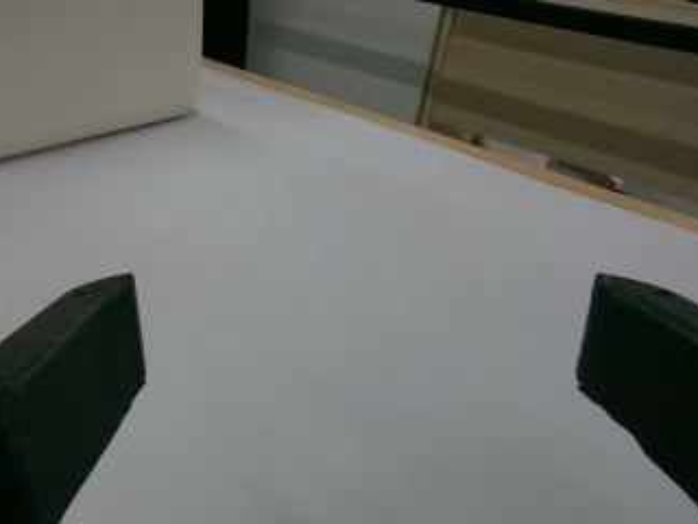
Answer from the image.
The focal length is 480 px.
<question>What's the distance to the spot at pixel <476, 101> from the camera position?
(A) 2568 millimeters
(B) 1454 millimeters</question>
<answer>(B) 1454 millimeters</answer>
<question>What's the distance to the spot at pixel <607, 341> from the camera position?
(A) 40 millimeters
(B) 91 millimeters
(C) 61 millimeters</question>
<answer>(B) 91 millimeters</answer>
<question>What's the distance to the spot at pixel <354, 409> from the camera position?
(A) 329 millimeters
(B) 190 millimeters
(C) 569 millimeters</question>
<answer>(B) 190 millimeters</answer>
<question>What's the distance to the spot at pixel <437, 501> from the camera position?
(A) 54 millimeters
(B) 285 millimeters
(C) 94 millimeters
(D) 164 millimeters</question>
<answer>(D) 164 millimeters</answer>
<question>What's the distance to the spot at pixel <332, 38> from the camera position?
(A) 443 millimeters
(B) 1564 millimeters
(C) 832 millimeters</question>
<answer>(B) 1564 millimeters</answer>
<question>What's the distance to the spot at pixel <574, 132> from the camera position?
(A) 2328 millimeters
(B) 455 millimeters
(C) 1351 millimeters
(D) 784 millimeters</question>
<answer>(C) 1351 millimeters</answer>
